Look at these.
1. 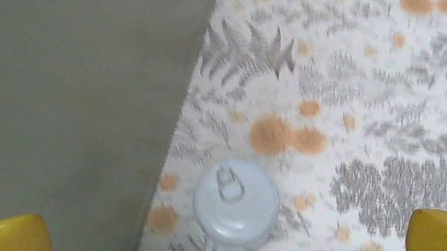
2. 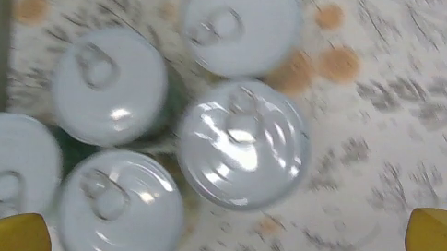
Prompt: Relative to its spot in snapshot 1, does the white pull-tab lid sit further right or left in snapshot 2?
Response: Left.

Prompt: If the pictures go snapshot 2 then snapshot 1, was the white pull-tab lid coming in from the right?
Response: No.

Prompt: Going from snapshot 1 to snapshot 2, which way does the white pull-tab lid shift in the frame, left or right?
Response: Left.

